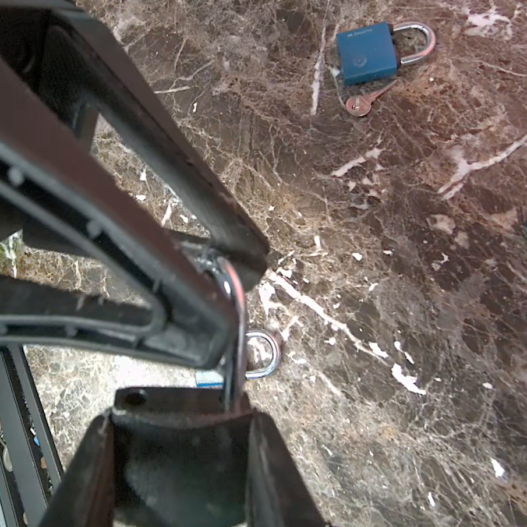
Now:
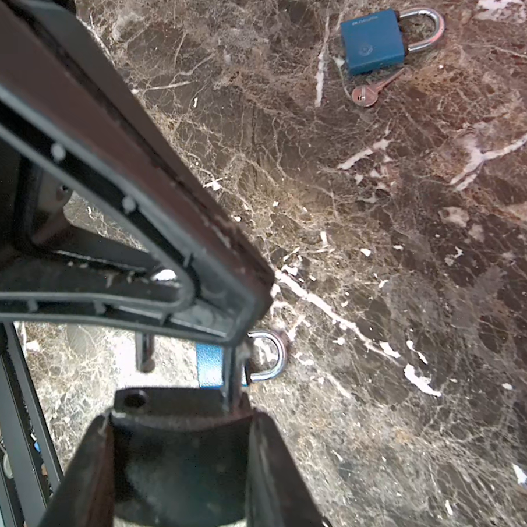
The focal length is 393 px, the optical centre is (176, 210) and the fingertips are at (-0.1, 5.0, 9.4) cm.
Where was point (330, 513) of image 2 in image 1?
[320, 505]
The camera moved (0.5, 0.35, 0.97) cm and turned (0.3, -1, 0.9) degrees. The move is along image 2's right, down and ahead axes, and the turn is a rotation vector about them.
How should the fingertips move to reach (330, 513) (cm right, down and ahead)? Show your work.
In image 1: (320, 505)
Lens distortion: small
Without the rotation = (320, 505) rotated by (-0.3, 1, -0.9) degrees = (333, 508)
Shift in y = 508 − 513 = -5 px, too small to triangulate
Estimated depth ≈ 23.4 cm
Right of the camera ≈ 9.2 cm
Down from the camera ≈ 16.9 cm
From the fingertips = (right, down, depth) − fingertips = (9.2, 16.9, 23.4) − (-0.1, 5.0, 9.4) = (9.3, 11.9, 14.0) cm
Between the fingers? no
